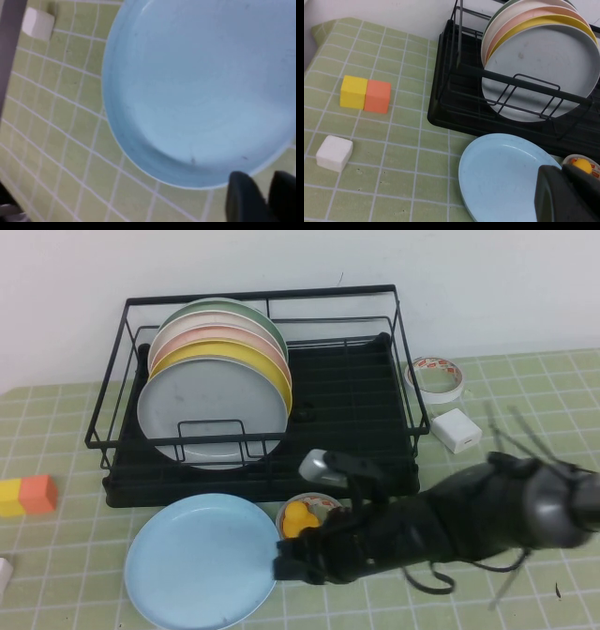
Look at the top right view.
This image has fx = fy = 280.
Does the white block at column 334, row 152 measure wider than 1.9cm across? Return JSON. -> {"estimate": true}
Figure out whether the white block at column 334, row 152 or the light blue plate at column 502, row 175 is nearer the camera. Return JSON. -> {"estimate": "white block"}
